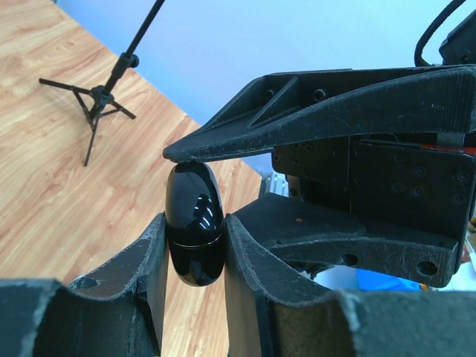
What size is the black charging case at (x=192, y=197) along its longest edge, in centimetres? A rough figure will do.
It comes to about 5 cm.
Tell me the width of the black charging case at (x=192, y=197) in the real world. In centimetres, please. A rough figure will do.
Probably around 2 cm.
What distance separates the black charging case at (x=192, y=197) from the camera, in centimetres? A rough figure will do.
13 cm.
